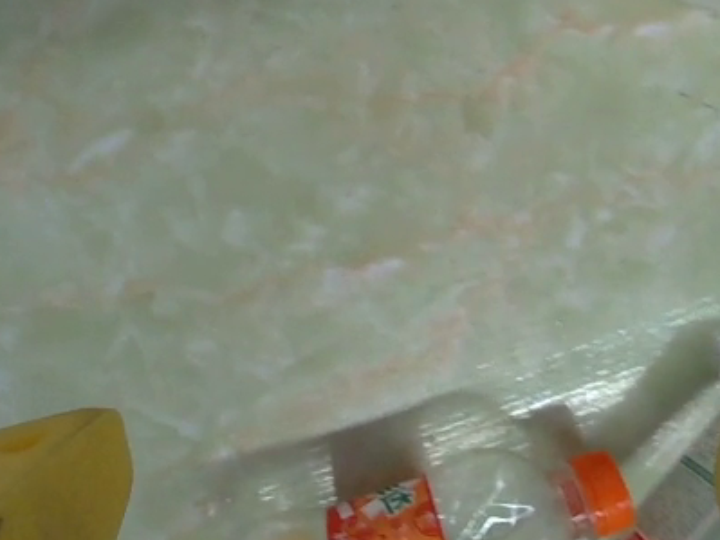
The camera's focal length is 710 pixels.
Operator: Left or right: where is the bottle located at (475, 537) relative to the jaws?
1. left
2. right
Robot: 2
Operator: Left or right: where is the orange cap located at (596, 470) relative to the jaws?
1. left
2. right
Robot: 2
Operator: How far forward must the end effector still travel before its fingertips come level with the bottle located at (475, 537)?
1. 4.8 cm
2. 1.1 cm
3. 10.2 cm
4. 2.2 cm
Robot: 3
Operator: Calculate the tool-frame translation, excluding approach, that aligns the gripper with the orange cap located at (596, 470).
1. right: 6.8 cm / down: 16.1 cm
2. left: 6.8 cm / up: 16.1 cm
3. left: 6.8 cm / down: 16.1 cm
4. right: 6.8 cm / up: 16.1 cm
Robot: 1
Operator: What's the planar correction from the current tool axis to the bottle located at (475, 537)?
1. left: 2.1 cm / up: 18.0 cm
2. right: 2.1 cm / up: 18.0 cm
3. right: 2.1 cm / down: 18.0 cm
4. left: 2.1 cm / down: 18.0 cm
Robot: 3
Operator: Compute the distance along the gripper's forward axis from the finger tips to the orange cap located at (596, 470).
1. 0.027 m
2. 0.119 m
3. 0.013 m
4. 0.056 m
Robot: 2
